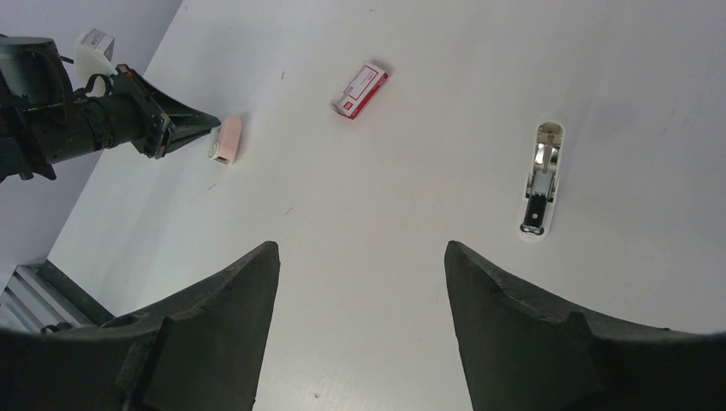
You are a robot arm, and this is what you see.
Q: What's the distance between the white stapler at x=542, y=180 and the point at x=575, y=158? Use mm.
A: 43 mm
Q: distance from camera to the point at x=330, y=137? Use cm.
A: 45 cm
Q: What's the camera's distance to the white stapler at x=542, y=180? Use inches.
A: 13 in
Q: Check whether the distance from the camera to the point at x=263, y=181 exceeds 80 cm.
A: no
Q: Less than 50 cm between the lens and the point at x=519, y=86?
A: yes
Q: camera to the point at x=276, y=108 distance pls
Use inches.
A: 20 in
